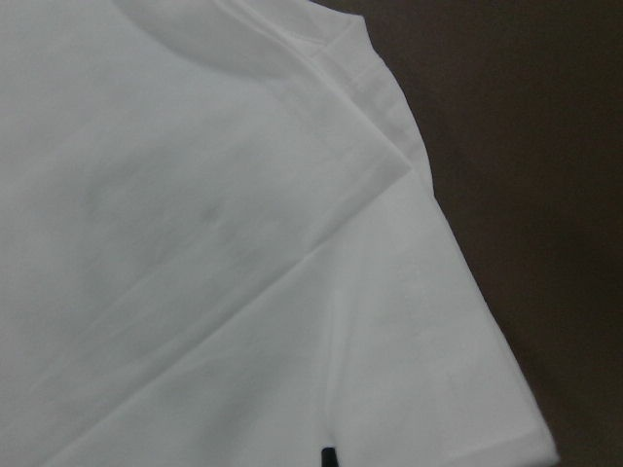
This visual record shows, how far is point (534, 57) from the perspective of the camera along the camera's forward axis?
7.94 inches

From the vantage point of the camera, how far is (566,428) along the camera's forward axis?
0.611ft

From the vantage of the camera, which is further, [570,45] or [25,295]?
[25,295]

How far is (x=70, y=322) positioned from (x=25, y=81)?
0.130 m

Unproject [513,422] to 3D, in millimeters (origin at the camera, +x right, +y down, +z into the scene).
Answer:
(82, 78, 182)

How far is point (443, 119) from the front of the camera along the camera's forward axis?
0.205 metres

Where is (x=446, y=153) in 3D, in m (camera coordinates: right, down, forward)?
(0.060, -0.036, 0.204)

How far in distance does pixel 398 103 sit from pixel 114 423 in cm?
20.1

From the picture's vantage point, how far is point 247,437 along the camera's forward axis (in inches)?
8.01

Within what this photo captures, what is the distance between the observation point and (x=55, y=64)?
0.774ft

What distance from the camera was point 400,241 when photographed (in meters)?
0.199

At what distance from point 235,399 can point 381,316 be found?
77mm

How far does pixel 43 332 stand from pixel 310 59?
0.187m

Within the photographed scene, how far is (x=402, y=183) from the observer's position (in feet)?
0.670

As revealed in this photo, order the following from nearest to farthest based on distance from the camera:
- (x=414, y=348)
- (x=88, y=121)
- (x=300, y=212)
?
(x=414, y=348), (x=300, y=212), (x=88, y=121)

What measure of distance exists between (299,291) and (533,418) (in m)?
0.111

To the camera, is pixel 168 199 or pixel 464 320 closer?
pixel 464 320

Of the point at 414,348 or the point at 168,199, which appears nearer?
the point at 414,348

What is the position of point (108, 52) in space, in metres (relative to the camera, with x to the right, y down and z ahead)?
(-0.105, -0.093, 0.232)

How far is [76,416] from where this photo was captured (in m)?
0.216

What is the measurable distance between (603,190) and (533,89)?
53 mm

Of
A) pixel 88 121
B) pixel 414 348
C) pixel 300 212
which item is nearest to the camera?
pixel 414 348

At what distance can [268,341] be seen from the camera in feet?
0.676
